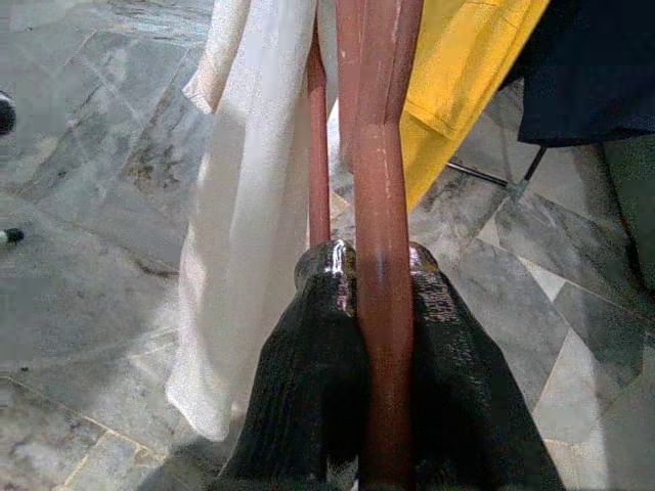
The surface at (644, 317) — depth (metres)? Answer in JSON.
Answer: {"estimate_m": 1.026}
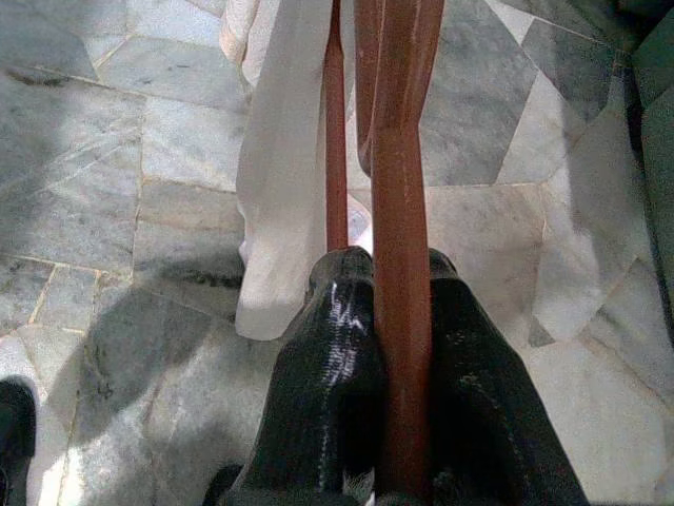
The surface at (614, 35) — depth (metres)? Answer in JSON.
Answer: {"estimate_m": 1.015}
